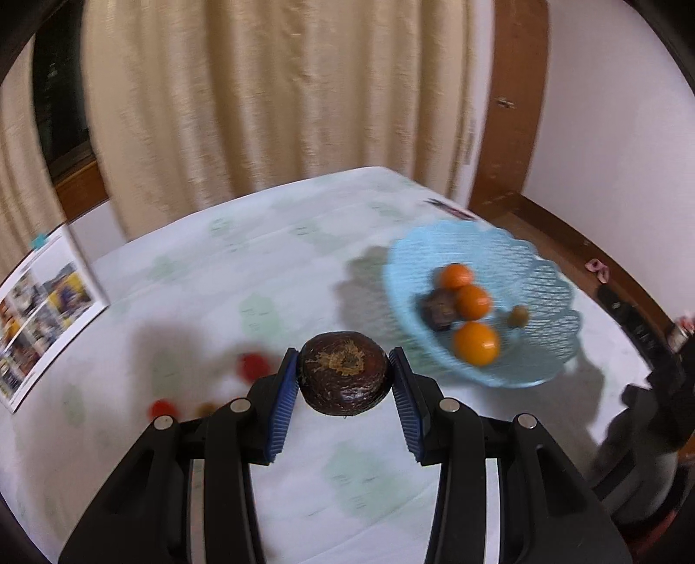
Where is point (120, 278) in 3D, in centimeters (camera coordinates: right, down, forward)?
(-35.0, -1.2, 30.7)

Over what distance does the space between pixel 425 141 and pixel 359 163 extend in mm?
265

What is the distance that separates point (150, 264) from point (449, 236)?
1.392 ft

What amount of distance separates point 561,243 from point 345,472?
249.2 centimetres

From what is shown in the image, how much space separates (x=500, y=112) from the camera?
3.655ft

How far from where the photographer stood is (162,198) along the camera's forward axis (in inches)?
20.17

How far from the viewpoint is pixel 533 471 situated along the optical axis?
0.04 metres

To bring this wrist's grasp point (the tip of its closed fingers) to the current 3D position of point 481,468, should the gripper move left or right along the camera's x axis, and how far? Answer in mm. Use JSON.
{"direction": "right", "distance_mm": 33}

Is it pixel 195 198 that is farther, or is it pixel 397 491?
pixel 195 198

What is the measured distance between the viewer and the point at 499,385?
164mm

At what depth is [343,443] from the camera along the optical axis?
0.582 ft

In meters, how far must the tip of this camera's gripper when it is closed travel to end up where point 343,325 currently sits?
0.13

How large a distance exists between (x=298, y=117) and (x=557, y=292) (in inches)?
24.98

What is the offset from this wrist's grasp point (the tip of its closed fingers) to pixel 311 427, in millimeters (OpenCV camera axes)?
(-26, 75, 56)

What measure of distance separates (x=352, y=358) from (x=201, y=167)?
55.7 cm

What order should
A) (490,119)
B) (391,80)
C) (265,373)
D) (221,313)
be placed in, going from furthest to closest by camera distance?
(490,119) → (391,80) → (221,313) → (265,373)

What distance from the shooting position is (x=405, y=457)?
0.17 meters

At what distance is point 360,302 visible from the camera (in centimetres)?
28.1

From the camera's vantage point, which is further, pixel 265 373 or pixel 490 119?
pixel 490 119

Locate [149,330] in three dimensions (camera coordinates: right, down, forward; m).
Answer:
(-0.226, 0.052, 0.246)

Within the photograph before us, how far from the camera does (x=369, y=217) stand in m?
0.41

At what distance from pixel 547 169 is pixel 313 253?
2350 millimetres

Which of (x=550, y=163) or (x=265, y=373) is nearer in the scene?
(x=265, y=373)

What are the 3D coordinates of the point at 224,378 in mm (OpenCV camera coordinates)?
(-109, 84, 215)

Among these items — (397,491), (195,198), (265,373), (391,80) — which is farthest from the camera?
(391,80)

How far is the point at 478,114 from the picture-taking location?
3.391ft

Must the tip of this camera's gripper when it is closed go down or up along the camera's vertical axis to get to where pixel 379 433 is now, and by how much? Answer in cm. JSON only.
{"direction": "down", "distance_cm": 7.9}
